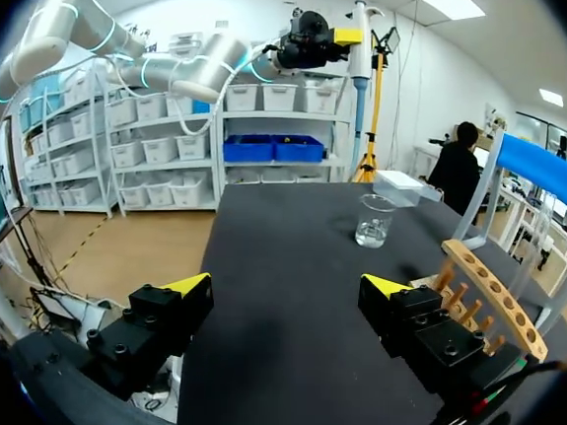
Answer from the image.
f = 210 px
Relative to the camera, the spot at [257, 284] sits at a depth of 277 mm.
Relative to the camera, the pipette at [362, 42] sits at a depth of 197 mm.
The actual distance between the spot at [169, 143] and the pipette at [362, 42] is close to 1841 mm.
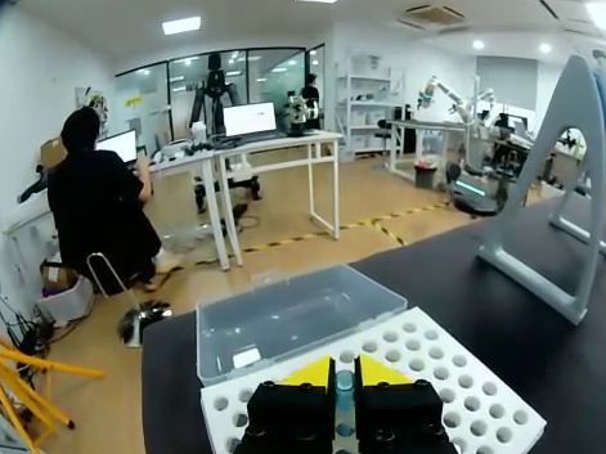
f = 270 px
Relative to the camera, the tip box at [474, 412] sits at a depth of 80 mm.
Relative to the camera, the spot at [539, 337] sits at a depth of 168 mm.
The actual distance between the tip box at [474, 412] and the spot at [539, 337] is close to 173 mm.
